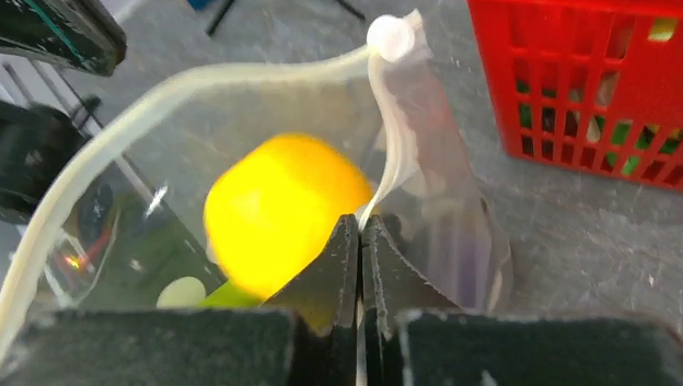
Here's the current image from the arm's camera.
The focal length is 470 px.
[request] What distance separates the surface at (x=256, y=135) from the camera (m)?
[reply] Around 0.228 metres.
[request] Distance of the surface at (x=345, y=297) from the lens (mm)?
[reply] Close to 85 millimetres.
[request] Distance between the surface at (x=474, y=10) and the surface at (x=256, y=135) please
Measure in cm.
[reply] Roughly 12.2 centimetres.
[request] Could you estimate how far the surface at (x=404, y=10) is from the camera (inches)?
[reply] Maybe 19.2 inches.
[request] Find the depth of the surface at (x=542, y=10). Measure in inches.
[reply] Roughly 8.1 inches from the viewpoint.
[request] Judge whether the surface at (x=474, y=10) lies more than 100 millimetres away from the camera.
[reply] yes
